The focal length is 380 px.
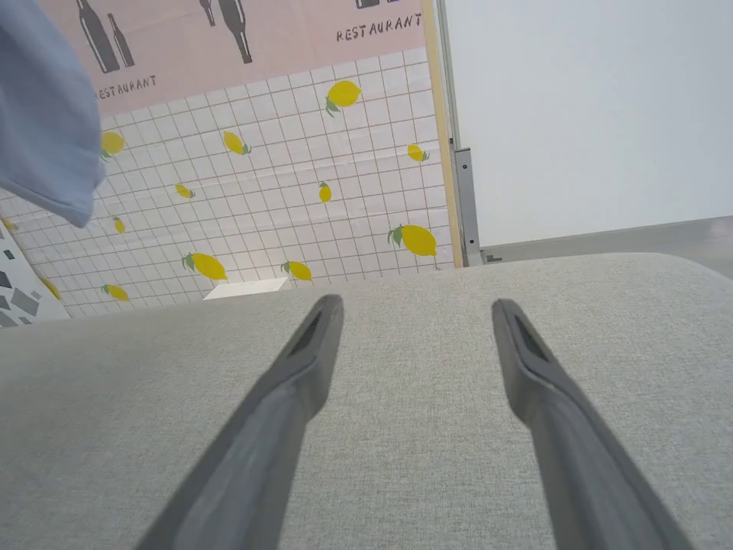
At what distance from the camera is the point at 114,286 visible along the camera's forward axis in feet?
3.928

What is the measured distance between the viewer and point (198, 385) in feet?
1.112

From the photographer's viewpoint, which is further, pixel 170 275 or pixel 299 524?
pixel 170 275

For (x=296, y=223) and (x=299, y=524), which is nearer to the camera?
(x=299, y=524)

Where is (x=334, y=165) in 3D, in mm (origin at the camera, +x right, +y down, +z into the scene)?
(-73, -257, 892)

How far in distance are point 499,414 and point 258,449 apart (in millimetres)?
214

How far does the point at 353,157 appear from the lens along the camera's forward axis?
875mm

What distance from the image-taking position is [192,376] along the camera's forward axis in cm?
35.4

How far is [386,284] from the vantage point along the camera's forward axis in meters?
0.448

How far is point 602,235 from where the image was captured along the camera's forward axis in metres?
1.042

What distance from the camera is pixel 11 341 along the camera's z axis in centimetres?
54.2

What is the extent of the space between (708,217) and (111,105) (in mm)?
1581

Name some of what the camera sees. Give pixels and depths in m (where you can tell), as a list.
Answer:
- white partition (640,114): 0.878 m
- garment (15,100)

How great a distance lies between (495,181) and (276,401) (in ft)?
3.477

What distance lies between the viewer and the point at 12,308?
1.322m

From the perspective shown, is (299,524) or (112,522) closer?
(299,524)

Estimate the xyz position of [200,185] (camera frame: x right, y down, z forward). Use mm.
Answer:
(-410, -224, 977)

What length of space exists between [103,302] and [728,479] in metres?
1.463
